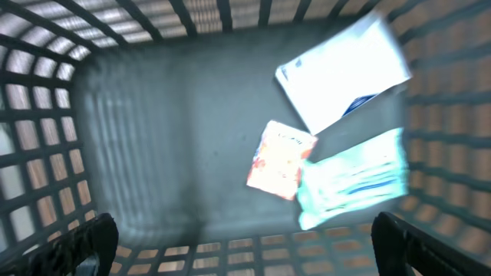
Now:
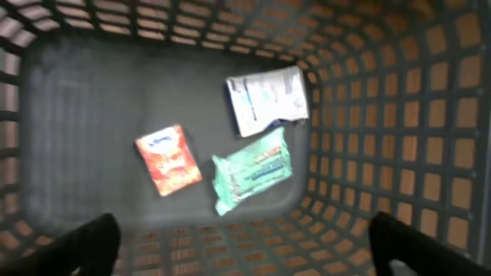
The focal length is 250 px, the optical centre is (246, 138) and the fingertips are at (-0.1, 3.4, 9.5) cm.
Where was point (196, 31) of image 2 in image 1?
[217, 11]
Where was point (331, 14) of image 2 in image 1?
out of view
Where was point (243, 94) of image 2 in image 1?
[300, 81]
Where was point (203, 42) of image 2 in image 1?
[233, 22]
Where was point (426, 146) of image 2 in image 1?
out of view
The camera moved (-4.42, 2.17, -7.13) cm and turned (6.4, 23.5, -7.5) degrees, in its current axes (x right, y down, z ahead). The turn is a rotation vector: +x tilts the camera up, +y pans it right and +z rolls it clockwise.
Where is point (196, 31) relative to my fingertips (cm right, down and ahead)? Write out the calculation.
Same point in image 1: (217, 11)
Lens distortion: small
Without the rotation = (217, 11) rotated by (-6.4, -23.5, 7.5) degrees = (124, 21)
Shift in x = 124 - 196 = -72 px
Pixels from centre = 124 - 246 = -122 px
Depth = (focal length · move right - pixels from centre · move ahead) / shift = (250 · (-4.42) - (-122) · (-7.13)) / (-72) = (-1105 - 869.86) / (-72) = -1974.86 / (-72) = 27.4 cm
Right of the camera ≈ -5.5 cm
Down from the camera ≈ -11.9 cm
From the fingertips = (right, down, depth) - fingertips = (-5.5, -11.9, 27.4) - (-0.1, 3.4, 9.5) = (-5.4, -15.3, 17.9) cm
Between the fingers? no
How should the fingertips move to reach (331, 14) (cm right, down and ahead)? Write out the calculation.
Same point in image 1: out of view, so can't triangulate
Estimated depth ≈ 23.4 cm
Right of the camera ≈ 8.1 cm
Down from the camera ≈ -11.8 cm
From the fingertips = (right, down, depth) - fingertips = (8.1, -11.8, 23.4) - (-0.1, 3.4, 9.5) = (8.2, -15.2, 13.9) cm
Between the fingers? no
